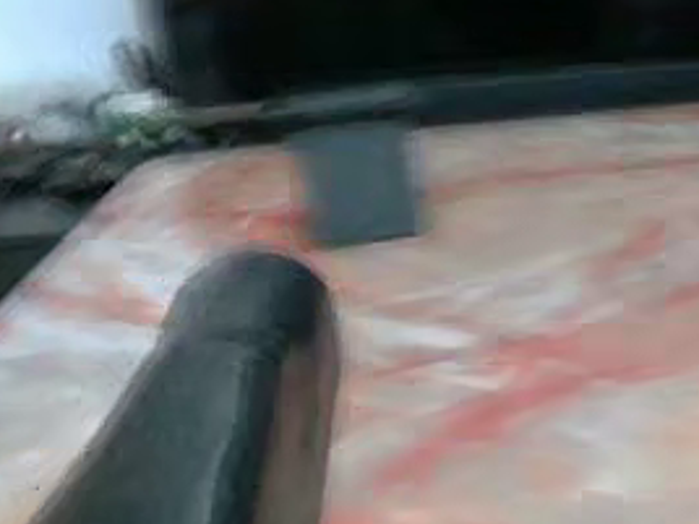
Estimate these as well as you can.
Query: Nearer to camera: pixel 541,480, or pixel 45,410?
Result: pixel 541,480
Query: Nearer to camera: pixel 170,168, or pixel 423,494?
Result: pixel 423,494
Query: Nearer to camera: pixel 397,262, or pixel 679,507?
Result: pixel 679,507
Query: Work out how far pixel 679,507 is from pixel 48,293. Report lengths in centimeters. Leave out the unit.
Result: 37.9
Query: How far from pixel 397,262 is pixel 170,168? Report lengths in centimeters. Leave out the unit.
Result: 31.6
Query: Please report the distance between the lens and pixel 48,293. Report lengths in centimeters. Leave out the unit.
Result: 58.2
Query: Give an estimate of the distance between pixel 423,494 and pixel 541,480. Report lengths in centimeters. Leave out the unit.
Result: 4.0
